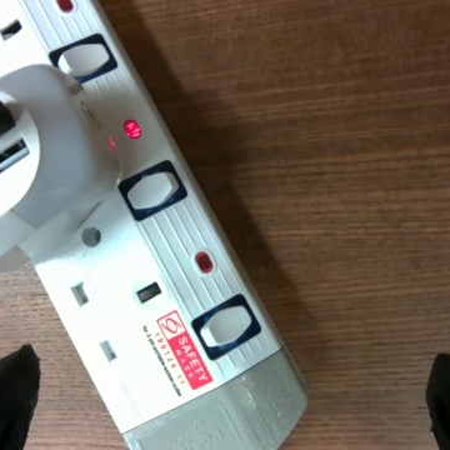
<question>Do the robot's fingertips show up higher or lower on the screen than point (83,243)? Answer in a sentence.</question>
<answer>The robot's fingertips are lower in the photo.</answer>
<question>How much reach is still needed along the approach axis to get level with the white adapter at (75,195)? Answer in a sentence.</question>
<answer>The approach depth from the fingertips to the white adapter at (75,195) is about 3.8 centimetres.</answer>
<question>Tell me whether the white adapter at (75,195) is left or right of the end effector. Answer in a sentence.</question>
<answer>The lateral correction needed for the white adapter at (75,195) is to the left.</answer>
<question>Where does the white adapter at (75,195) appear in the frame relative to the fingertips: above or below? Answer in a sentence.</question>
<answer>In the frame, the white adapter at (75,195) is above the fingertips.</answer>
